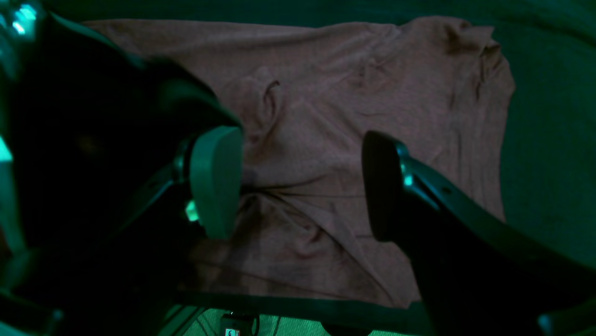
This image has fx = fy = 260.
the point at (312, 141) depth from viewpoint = 0.222 m
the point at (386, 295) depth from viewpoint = 0.210 m
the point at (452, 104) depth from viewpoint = 0.224 m
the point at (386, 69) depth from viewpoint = 0.226 m
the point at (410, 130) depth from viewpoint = 0.224 m
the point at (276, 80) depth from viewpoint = 0.219 m
